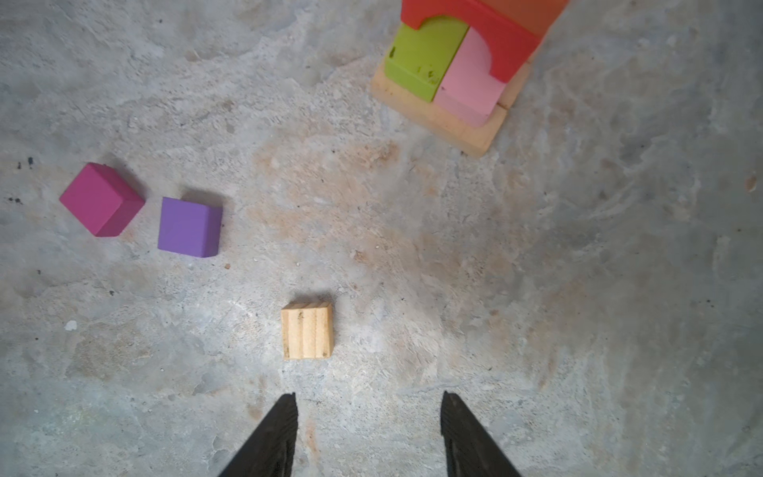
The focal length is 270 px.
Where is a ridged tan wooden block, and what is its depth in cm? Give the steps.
Pixel: (306, 318)
Edges: (282, 331), (332, 330)
Apparent size = sqrt((332 - 282)^2 + (331 - 330)^2) = 50 px
Real size ≈ 3.1 cm
Depth = focal length * real size / apparent size = 270 * 3.1 / 50 = 16.7 cm
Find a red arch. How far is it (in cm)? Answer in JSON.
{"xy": [512, 43], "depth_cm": 11.1}
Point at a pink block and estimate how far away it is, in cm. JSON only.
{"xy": [99, 197], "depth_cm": 16.1}
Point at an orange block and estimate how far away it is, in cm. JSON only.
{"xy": [536, 14], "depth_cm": 9.6}
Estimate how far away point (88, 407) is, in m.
0.19
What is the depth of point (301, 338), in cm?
16.5
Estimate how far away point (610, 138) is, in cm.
16.2
